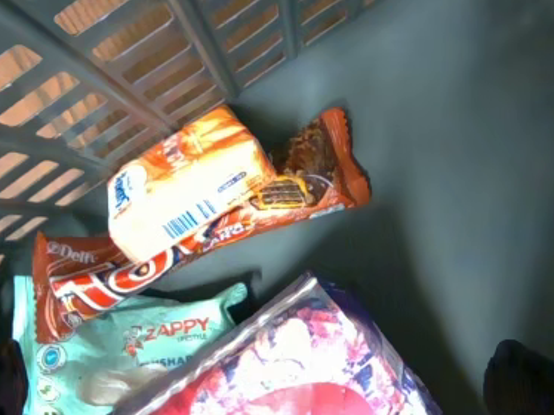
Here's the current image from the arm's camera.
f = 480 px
Q1. Would moving the gripper rightward in the image take it from the printed barcode at (185, 223) toward the brown bar wrapper at (88, 276)?
A1. No.

Q2. With zero at the image's left edge, would a horizontal ruler reading at the brown bar wrapper at (88, 276) exceed one at the printed barcode at (185, 223)?
A2. No.

Q3. Suppose the photo is turned upside down. Does the mint-green pack at (139, 341) end up nearer the bottom than the brown bar wrapper at (88, 276)?
A3. No.

Q4. After a quarter turn clockwise of the image, which of the brown bar wrapper at (88, 276) or the mint-green pack at (139, 341) lies closer to the right edge?
A4. The brown bar wrapper.

